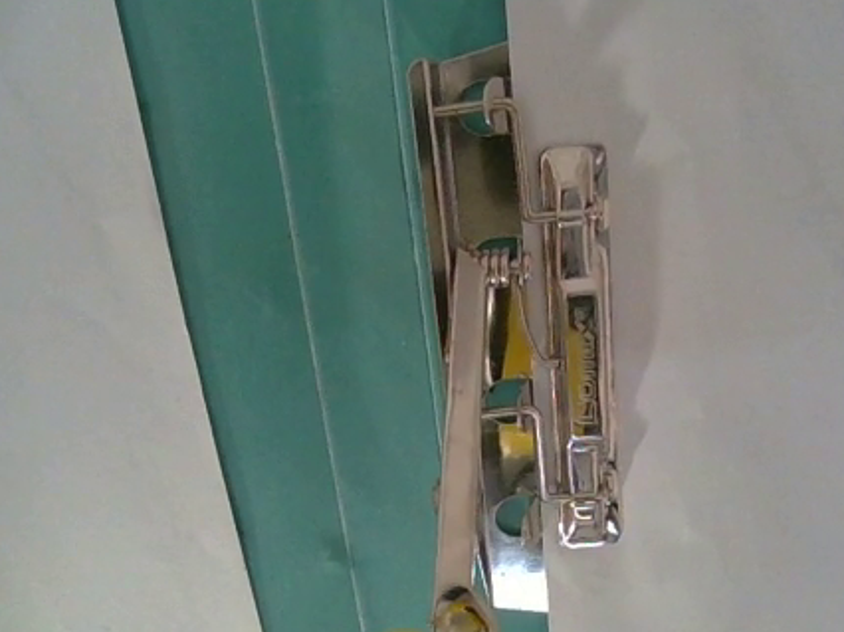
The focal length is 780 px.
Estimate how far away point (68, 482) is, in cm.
14.4
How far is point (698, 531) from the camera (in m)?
0.14
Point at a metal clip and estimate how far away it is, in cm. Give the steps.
Pixel: (547, 430)
Opposite edges: (499, 46), (554, 532)
Span in pixels = sqrt((554 - 499)^2 + (532 - 46)^2) = 489 px
True span: about 8.2 cm
Depth = focal length * true span / span in pixels = 780 * 8.2 / 489 = 13.1 cm
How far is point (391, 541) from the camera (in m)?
0.14
